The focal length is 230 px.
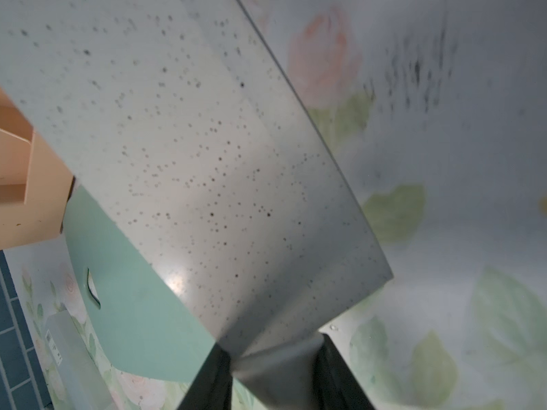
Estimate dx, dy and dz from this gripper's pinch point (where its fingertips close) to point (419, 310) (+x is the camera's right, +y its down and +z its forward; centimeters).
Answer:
(8.3, 0.4, 4.2)

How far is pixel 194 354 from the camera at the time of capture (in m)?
0.236

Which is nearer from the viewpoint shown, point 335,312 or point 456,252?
point 335,312

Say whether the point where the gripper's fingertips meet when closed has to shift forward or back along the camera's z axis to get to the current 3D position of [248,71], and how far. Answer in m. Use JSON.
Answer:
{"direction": "back", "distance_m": 0.019}

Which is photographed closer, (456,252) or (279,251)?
(279,251)

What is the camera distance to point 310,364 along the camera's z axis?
89 mm

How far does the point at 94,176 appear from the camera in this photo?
0.075 metres

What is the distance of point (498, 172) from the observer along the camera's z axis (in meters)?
0.113

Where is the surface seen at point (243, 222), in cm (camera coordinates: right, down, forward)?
(-1.1, 0.6, 8.3)

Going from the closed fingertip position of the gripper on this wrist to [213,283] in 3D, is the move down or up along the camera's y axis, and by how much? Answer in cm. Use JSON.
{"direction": "up", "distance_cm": 2.5}

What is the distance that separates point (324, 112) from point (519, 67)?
85mm

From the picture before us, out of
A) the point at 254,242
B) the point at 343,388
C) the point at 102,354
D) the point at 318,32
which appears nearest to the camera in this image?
the point at 343,388

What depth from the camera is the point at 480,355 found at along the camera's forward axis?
12.5cm

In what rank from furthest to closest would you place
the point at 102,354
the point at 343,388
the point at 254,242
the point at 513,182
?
1. the point at 102,354
2. the point at 513,182
3. the point at 254,242
4. the point at 343,388

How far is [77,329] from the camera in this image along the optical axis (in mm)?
389

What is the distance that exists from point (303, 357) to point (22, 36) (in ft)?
0.448

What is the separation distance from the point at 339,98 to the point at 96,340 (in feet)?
1.544

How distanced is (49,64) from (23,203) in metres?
0.327

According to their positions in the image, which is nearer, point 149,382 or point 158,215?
point 158,215

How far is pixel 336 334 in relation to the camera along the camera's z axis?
16.0 cm

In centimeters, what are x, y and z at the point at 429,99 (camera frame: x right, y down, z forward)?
(7.9, -5.0, 12.1)

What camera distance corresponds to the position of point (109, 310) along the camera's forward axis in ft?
1.025

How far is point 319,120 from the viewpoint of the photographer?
14.7 cm

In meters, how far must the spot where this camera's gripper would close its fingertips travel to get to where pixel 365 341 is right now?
0.088

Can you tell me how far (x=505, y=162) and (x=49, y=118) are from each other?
0.603 ft

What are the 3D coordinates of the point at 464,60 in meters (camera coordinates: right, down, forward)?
(0.089, -0.063, 0.113)

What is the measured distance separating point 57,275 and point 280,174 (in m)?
0.522
